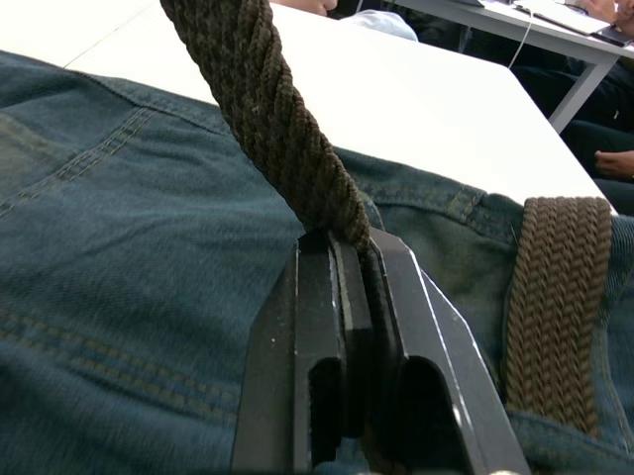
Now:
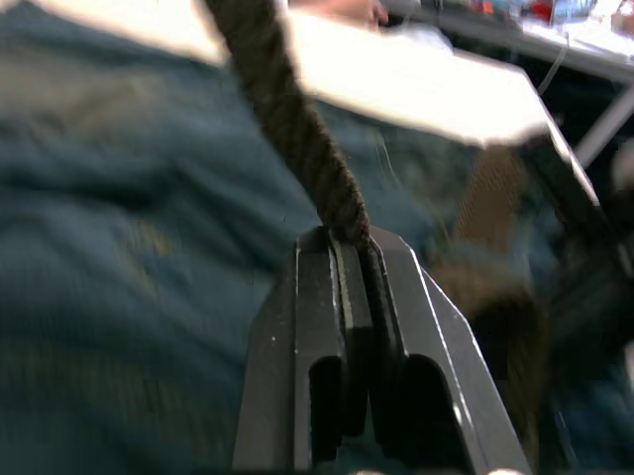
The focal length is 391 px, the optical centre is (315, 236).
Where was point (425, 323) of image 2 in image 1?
on the gripper
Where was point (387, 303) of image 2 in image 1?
on the gripper
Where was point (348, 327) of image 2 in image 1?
on the gripper
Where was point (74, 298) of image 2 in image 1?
out of view
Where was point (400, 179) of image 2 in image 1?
hidden
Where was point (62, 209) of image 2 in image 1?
out of view
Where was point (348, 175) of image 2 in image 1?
on the gripper
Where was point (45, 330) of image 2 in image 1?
out of view
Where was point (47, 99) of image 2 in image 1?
out of view
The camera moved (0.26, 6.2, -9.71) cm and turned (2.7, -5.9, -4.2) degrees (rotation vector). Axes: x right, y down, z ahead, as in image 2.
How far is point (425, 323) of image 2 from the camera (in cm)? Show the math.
Same point in image 1: it moves with the camera, so can't triangulate
Estimated depth ≈ 6.2 cm
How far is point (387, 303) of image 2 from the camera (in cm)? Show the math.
Same point in image 1: it moves with the camera, so can't triangulate
Estimated depth ≈ 6.4 cm
